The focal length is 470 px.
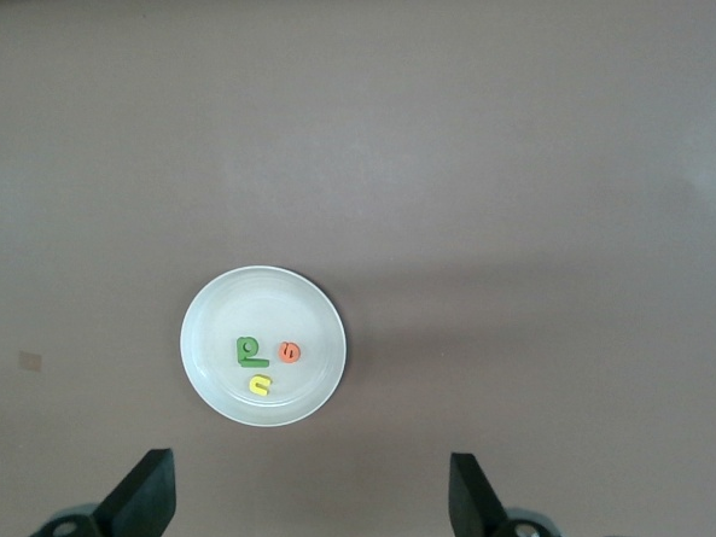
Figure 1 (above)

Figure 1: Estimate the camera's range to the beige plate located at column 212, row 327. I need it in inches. 22.6
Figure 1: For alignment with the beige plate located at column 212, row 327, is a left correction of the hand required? yes
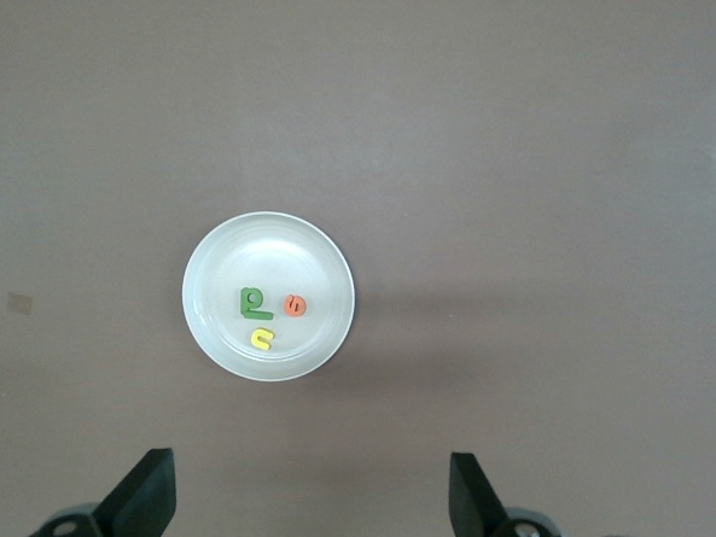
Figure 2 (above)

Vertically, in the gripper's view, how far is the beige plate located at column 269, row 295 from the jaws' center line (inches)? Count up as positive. +0.4
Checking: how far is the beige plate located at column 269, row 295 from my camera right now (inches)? 22.0
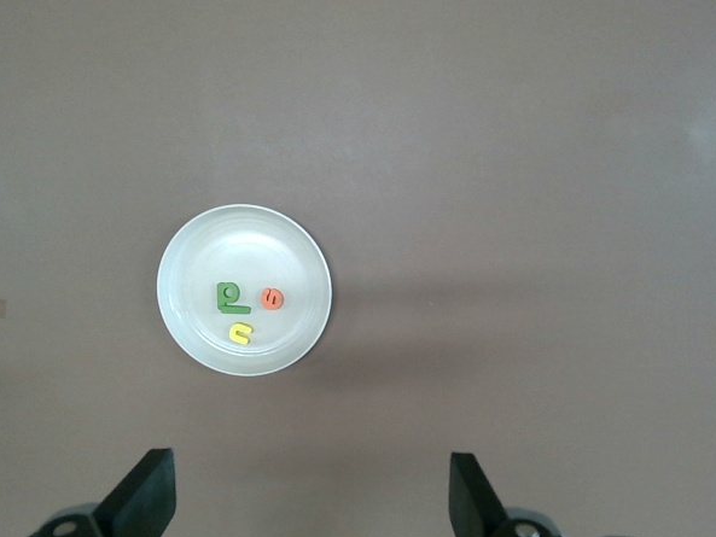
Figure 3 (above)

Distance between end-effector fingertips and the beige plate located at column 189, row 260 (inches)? 16.8
